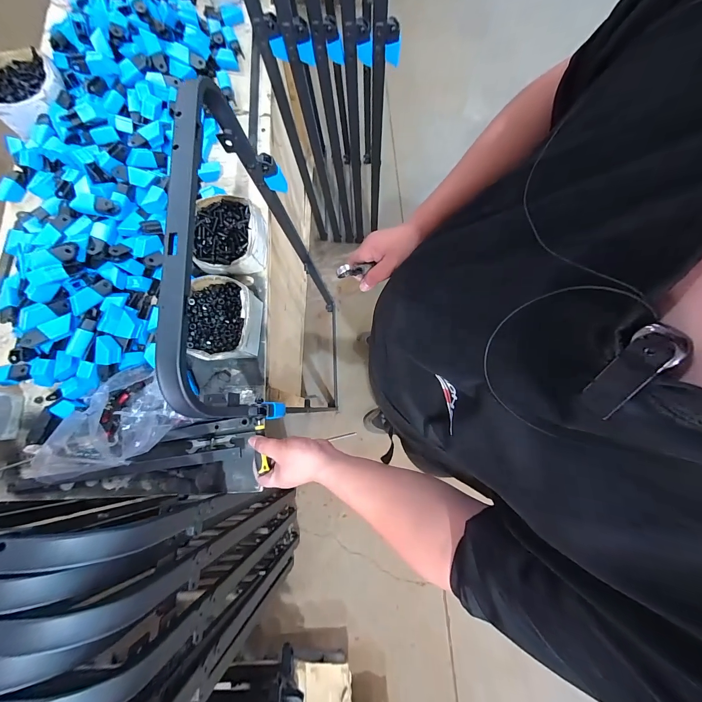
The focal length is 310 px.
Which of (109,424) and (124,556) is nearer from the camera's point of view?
(124,556)

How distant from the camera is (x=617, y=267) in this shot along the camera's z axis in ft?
0.597

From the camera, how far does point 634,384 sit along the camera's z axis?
0.162 metres

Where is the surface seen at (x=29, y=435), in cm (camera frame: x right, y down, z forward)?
(-63.4, 16.6, 61.4)

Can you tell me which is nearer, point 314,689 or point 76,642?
point 76,642

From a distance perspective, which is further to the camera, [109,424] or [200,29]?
[200,29]

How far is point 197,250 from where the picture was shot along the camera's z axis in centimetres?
63.0

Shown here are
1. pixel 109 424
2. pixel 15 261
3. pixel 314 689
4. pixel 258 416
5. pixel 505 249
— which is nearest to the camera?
pixel 505 249

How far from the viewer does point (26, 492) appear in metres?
0.607

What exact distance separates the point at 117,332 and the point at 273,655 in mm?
1309

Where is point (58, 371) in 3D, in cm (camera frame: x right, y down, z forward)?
(-57.7, 3.9, 61.3)

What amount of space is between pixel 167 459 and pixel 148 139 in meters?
0.689

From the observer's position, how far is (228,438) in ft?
2.064

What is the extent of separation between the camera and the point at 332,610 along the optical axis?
125.4 cm

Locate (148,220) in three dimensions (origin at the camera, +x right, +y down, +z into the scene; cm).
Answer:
(-42.6, -27.3, 65.4)

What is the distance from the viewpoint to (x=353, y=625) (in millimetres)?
1241

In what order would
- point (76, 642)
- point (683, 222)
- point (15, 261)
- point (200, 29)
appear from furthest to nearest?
point (200, 29)
point (15, 261)
point (76, 642)
point (683, 222)

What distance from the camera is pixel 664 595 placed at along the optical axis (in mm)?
159

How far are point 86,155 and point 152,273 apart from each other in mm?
277

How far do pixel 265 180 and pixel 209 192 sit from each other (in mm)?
159

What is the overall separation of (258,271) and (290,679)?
1317 mm

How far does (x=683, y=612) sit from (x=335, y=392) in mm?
1274

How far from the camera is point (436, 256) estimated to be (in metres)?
0.333
